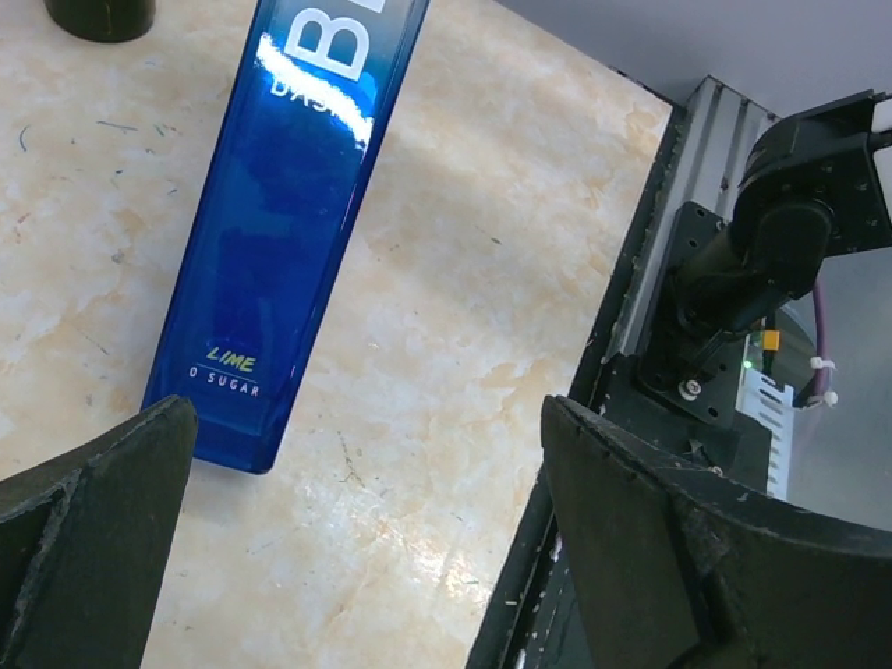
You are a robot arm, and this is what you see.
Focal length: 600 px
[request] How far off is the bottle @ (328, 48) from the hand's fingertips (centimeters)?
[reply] ~14.3 cm
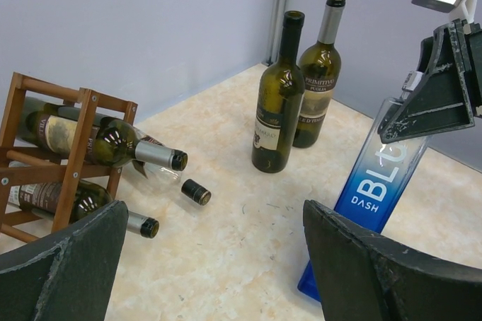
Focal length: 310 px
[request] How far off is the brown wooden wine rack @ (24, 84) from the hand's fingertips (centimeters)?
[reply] ~40.3 cm
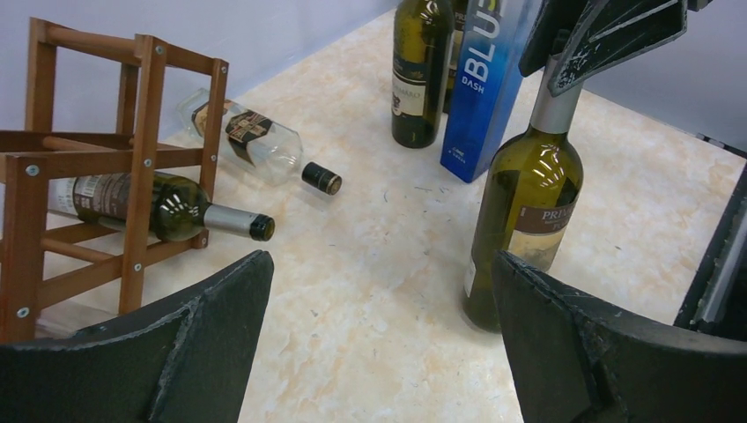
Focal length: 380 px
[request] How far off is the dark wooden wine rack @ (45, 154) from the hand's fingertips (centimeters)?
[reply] ~28.3 cm
